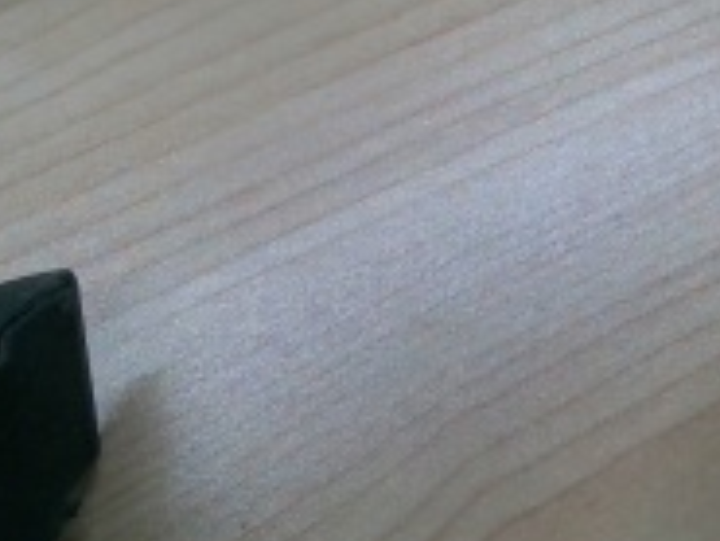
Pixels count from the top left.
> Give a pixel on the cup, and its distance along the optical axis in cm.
not in the image
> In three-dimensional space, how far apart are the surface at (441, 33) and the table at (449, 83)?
1.0 centimeters
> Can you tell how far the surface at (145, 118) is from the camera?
12.1 centimeters
